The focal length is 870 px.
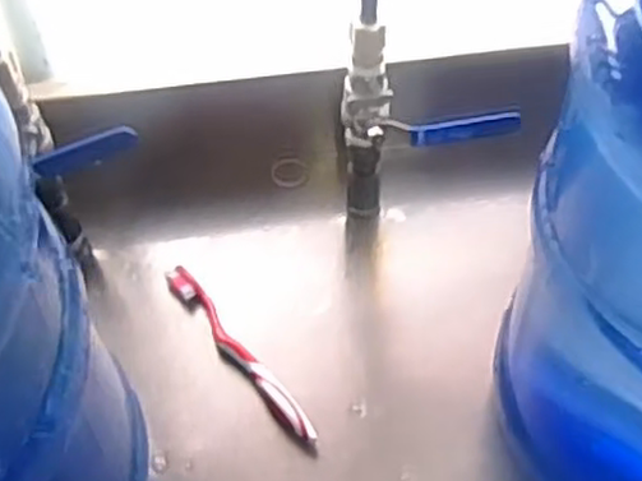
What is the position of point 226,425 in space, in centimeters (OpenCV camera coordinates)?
(-6.9, 13.5, 64.0)

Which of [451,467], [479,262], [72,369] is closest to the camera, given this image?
[72,369]

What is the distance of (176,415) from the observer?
0.647 m

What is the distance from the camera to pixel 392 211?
752mm

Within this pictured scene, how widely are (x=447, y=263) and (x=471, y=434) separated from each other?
0.154 metres

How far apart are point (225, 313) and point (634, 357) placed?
1.185 ft

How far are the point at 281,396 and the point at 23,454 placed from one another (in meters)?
0.278

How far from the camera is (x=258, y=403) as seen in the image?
64.8cm

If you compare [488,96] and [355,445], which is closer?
[355,445]

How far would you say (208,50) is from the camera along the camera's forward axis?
90.7 cm

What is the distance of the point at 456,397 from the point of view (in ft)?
2.146

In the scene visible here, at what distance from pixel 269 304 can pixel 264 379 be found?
7.4 cm

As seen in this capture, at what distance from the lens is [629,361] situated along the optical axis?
40.8cm

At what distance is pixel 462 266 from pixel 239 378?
205 mm

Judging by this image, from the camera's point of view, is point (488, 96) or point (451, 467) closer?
point (451, 467)

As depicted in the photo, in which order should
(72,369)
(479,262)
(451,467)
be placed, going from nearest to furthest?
(72,369)
(451,467)
(479,262)

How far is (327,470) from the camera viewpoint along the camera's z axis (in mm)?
618

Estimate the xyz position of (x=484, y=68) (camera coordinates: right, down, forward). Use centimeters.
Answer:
(13.9, -14.7, 74.4)

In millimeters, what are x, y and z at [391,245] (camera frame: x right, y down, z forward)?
(60, 4, 740)

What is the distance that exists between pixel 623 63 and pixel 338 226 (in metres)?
0.417

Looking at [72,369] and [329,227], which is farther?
[329,227]

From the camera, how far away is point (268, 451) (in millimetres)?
627

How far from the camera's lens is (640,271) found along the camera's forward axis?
407 millimetres
